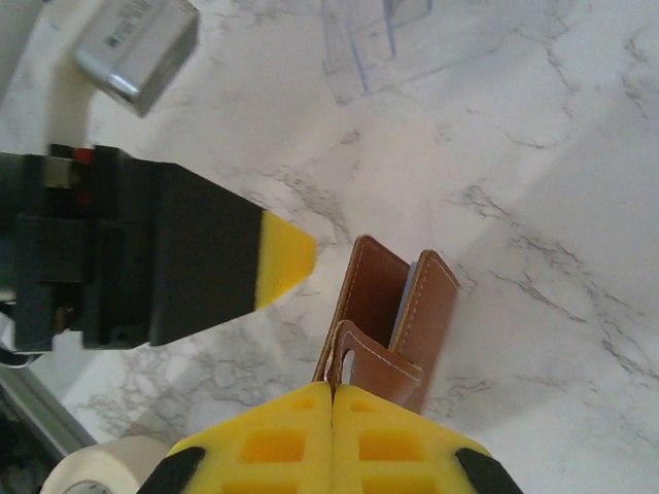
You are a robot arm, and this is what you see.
How far are point column 441, row 30 and point column 245, row 111 from each other, in inches? Round it. Just the number. 6
If I'm looking through this camera, how far away is point column 441, row 30, in inches? Round it. Just the number. 10
How far is point column 143, row 399 located from point column 603, row 23, in inches? Round it. Just the number. 14
Farther one, point column 99, row 408 or point column 100, row 297? point column 99, row 408
Tell me the distance between point column 100, row 297 and point column 546, row 178. In inches, please. Round it. Just the number. 8
Distance from camera: which is greater, point column 143, row 399 or point column 546, row 178? point column 143, row 399
